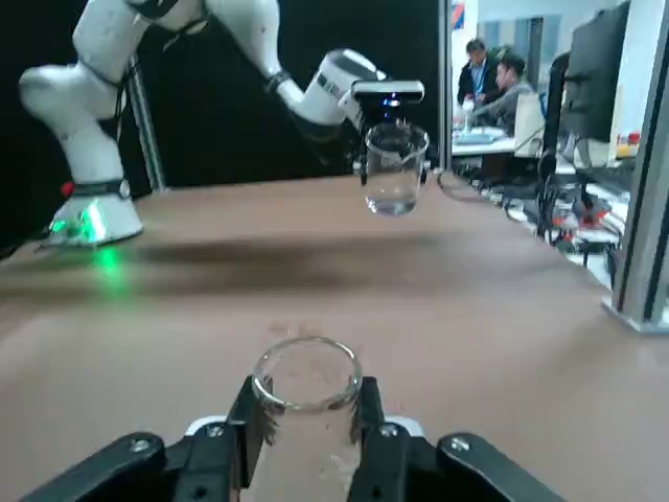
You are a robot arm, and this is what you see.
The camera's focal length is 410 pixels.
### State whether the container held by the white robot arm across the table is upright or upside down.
It is upright.

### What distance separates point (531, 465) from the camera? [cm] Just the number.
31.6

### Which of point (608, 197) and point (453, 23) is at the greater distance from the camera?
point (453, 23)

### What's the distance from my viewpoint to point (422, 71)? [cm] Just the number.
148.6

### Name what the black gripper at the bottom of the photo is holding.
A clear glass container

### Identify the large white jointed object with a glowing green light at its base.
It is a robot arm.

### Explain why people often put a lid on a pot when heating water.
A lid traps heat and steam, so the water boils sooner.

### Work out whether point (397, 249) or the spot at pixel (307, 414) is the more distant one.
point (397, 249)

